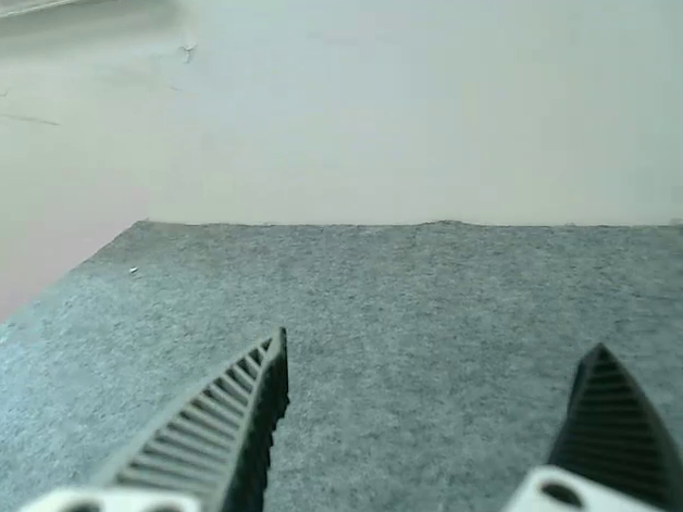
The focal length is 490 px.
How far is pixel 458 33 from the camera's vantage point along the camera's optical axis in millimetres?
393

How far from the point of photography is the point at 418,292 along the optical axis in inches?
15.09

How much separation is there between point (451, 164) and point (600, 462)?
388 mm

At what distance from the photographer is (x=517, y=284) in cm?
37.5

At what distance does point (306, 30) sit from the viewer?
16.90 inches

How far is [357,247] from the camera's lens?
46.4cm

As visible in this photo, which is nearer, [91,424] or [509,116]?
[91,424]

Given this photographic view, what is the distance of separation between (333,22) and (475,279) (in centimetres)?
24.7

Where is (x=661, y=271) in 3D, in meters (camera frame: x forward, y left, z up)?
(0.362, -0.234, -0.011)

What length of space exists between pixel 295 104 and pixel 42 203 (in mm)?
388

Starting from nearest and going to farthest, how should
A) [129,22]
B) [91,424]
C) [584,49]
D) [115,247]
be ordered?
[91,424] → [584,49] → [129,22] → [115,247]

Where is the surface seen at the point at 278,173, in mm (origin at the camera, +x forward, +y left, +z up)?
(506, 65, 85)

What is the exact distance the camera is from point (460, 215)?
1.534 feet

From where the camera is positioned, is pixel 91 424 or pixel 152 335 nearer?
pixel 91 424

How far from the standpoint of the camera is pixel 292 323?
37.3 cm

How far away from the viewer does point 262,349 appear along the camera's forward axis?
114mm

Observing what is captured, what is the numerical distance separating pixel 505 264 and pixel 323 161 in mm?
199

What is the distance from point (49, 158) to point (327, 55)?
38.0cm

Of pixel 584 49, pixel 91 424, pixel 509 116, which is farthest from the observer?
pixel 509 116

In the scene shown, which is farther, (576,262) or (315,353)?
(576,262)

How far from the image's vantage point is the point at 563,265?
15.26 inches

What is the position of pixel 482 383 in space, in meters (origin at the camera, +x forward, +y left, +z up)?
(0.292, -0.083, -0.075)

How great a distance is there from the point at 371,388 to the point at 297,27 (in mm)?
315
